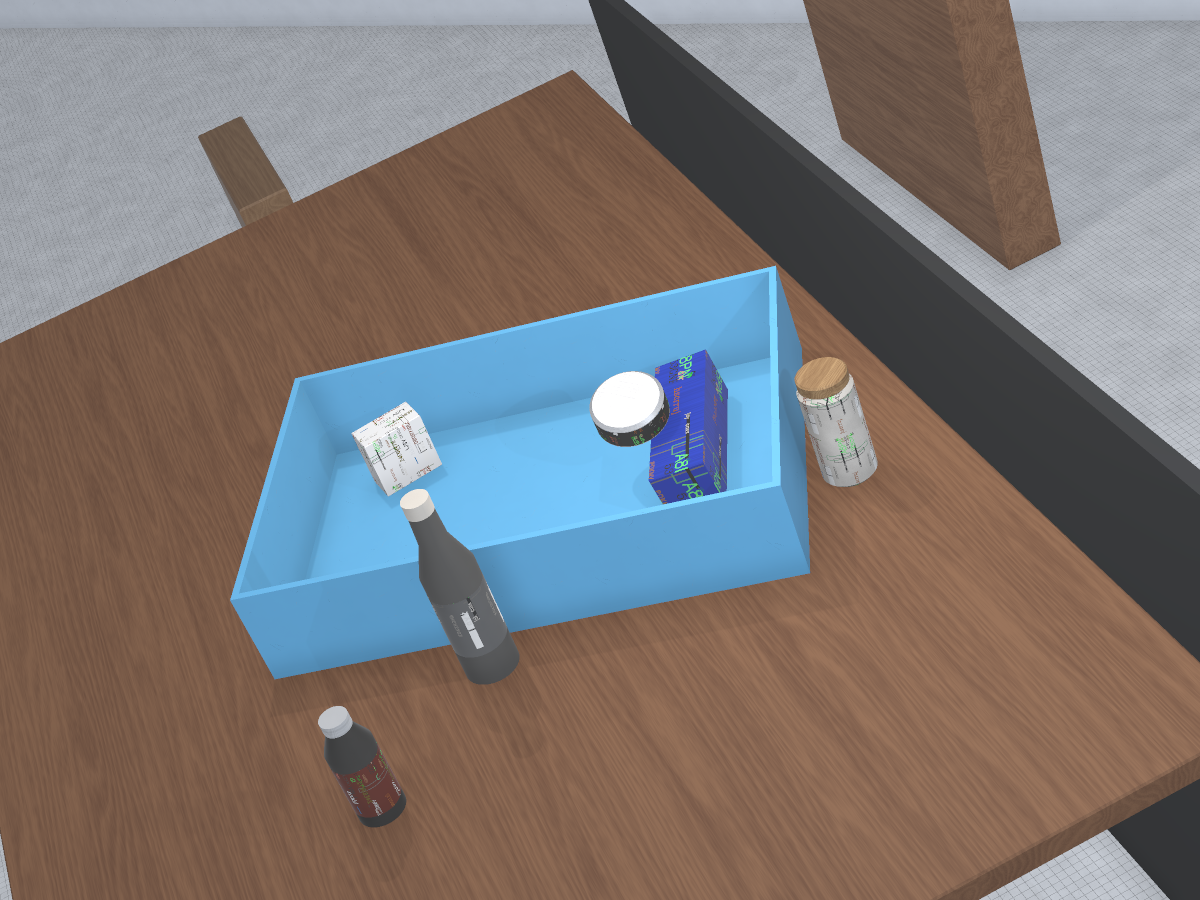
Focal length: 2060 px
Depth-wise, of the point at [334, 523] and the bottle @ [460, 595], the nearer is the bottle @ [460, 595].
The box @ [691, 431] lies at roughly 2.24 m from the camera.
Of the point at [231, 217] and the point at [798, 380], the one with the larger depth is the point at [231, 217].
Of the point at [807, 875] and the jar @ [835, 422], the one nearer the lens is the point at [807, 875].
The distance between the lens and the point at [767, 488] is 2.04 m.
